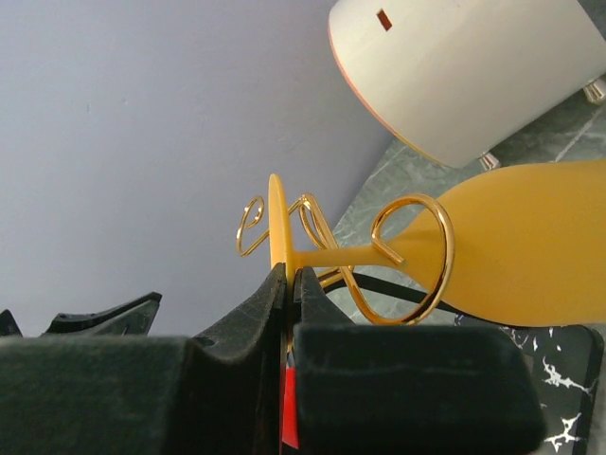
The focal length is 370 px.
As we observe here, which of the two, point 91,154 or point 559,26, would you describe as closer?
point 559,26

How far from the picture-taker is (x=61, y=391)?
3.1 cm

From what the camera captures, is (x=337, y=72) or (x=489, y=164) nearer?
(x=489, y=164)

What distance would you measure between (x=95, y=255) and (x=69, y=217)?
84 mm

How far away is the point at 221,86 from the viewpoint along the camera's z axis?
568 millimetres

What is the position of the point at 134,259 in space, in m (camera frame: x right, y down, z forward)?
(-0.324, 0.064, 0.684)

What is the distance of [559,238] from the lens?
14.9 centimetres

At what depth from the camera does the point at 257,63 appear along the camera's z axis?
564mm

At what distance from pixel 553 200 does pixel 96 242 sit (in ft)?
2.245

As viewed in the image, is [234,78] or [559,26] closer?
[559,26]

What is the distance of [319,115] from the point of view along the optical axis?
63.3cm

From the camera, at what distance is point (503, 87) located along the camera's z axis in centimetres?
32.6

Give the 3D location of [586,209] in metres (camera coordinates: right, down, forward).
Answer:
(0.112, -0.006, 0.150)

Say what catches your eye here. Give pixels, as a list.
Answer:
- yellow wine glass (530, 246)

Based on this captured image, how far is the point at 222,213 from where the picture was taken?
68.5 cm

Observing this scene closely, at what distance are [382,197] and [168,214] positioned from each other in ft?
1.232

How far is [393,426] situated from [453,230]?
138 mm

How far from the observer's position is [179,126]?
58.2 centimetres
